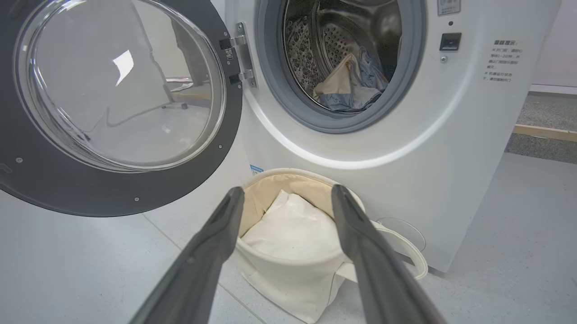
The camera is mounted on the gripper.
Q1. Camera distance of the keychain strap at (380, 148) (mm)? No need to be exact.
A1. Not found.

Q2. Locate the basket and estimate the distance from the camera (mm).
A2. (293, 279), 354 mm

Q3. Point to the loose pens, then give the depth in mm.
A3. Loose pens not visible.

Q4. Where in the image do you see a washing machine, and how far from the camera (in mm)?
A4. (451, 157), 335 mm

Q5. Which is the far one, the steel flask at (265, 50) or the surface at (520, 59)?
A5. Steel flask not found.

